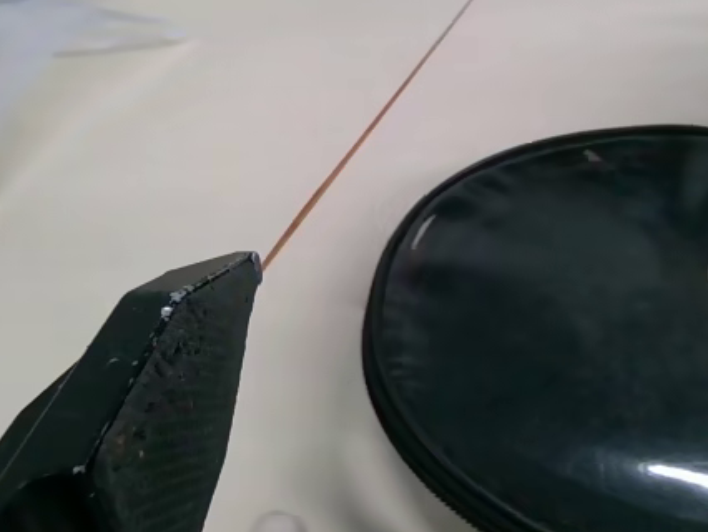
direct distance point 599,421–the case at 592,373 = 16 millimetres
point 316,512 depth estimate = 194 millimetres
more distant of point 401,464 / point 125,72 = Point 125,72
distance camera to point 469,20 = 373 millimetres
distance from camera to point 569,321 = 202 millimetres
